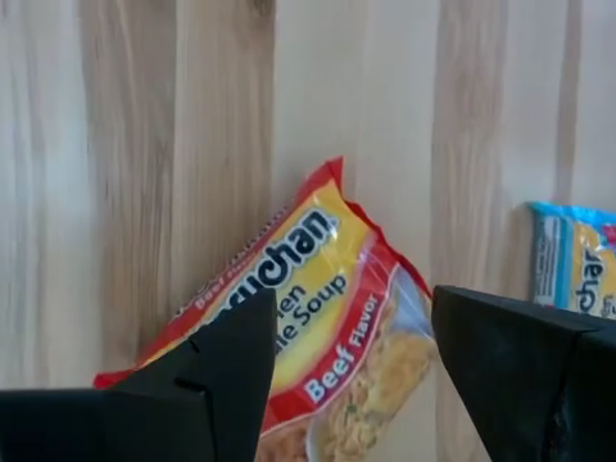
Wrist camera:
Input: Estimate how far from the lens the point at [240, 356] is. A rough figure will do.
Output: about 0.07 meters
Input: Please report the distance between the lens and the blue packet @ [607, 262]. A rough figure will do.
Output: about 0.24 meters
Input: Calculate the distance from the blue packet @ [607, 262] to the point at [240, 356]. A rough figure will do.
Output: about 0.25 meters
Input: Is the point at [587, 247] nearer to the point the photo was taken from than the point at [457, 352]?
Output: no
Input: Can you tell how far the point at [507, 307] is from the camera? A rough figure will do.
Output: about 0.08 meters
